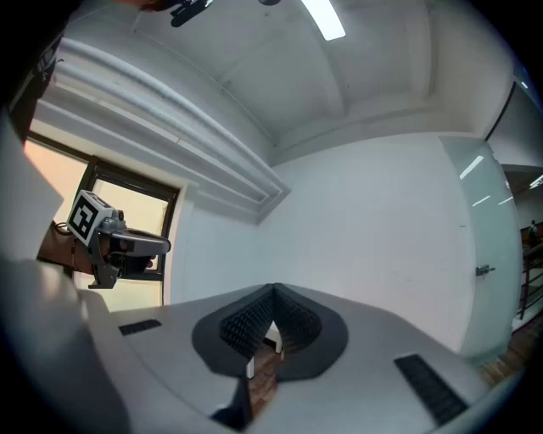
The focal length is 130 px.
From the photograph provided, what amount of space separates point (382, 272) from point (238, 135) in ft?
7.464

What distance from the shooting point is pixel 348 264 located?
3.508 feet

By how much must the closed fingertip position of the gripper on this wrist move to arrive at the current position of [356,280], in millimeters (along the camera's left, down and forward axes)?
(-777, 522, 880)

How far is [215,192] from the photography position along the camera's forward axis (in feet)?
4.344

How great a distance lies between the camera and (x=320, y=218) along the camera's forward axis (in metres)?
1.339

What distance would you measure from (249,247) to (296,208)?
2.584 ft

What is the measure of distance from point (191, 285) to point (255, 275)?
853 millimetres

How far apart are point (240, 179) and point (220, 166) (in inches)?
11.53

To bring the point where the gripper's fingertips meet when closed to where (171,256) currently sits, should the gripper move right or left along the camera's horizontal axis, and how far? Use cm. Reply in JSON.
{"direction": "left", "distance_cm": 83.7}

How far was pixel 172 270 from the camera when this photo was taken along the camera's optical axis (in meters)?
0.868

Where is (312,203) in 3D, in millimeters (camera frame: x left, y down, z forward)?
(-458, -168, 1432)

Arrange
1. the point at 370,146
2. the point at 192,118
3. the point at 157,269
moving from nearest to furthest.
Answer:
1. the point at 192,118
2. the point at 157,269
3. the point at 370,146

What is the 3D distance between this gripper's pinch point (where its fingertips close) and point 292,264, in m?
1.390

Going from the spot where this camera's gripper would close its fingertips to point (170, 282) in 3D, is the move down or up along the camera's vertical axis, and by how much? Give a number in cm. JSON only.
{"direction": "down", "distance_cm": 48.7}

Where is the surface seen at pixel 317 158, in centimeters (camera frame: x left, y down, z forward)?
(-58.2, -76.1, 152.7)

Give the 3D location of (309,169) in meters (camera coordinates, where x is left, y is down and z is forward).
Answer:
(-0.471, -0.628, 1.566)

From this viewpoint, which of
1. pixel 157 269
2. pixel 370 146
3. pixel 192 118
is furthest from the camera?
pixel 370 146

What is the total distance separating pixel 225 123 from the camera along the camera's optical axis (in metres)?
1.388

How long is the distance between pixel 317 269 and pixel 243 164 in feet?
4.282

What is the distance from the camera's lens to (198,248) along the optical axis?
1098 millimetres

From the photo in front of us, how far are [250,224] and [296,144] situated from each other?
1.476 meters

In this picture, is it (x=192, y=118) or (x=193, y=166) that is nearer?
(x=192, y=118)

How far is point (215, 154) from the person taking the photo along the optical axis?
39.74 inches

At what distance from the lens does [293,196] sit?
63.32 inches

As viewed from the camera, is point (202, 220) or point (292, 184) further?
point (292, 184)

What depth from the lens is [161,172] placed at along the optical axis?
2.870 feet

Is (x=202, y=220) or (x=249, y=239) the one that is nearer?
(x=202, y=220)
